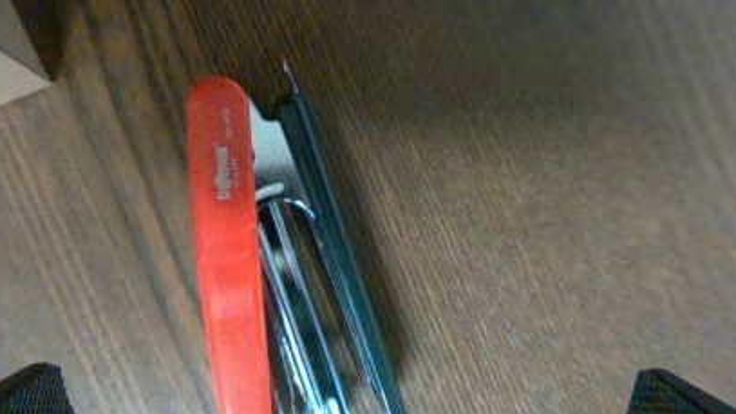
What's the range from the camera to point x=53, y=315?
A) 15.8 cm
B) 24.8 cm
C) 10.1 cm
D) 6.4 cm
A)
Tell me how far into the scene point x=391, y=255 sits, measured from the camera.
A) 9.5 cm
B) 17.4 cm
B)
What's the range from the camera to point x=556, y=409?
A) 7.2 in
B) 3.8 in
A)
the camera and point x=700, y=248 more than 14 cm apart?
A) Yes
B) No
A)
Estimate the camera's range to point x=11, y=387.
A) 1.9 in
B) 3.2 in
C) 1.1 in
B)
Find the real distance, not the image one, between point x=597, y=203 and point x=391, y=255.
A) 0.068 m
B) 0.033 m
A)
